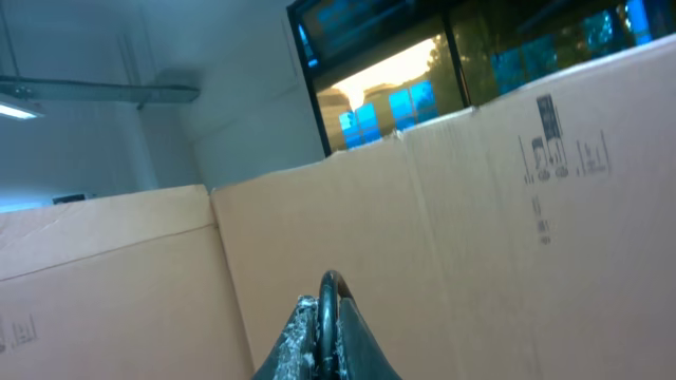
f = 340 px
### Is the surface at x=418, y=209 set back farther from the camera than the surface at x=21, y=158?
No.

### how about the surface at x=404, y=20, is it farther than 4 feet from the camera
Yes.

### Give the 3D distance separating the surface at x=555, y=318 and the surface at x=26, y=139. Use feet.
16.0 feet.

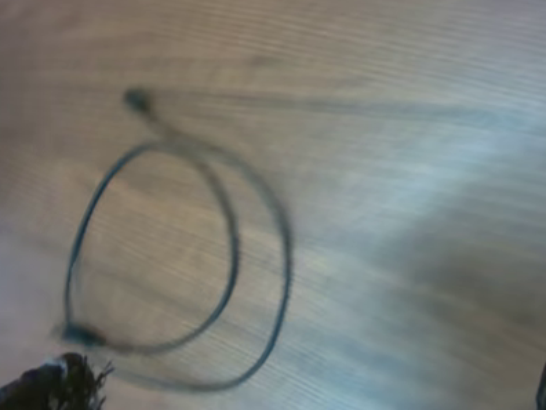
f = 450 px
### how about the surface at x=135, y=398, is it farther than 0.6 feet from the camera
Yes.

### Give the 3D distance separating the surface at x=145, y=224 and the surface at x=273, y=17. Use feet.
0.6 feet.

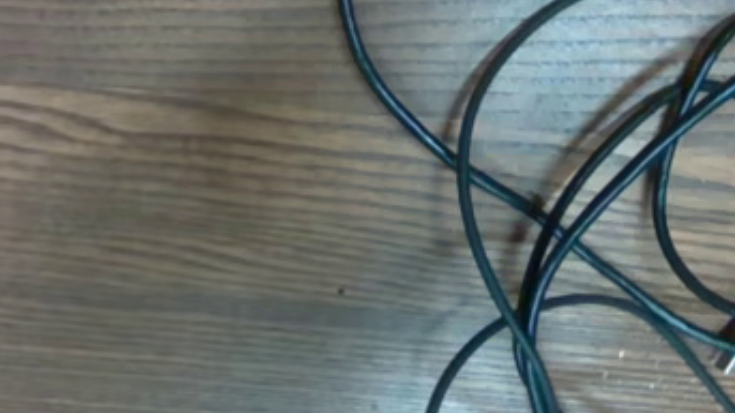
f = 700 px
### how about the surface at x=483, y=16, is it farther than 2 feet from the camera
No.

### Give the 3D distance separating the surface at x=71, y=22 and the surface at x=592, y=396. Use feet.
0.8 feet.

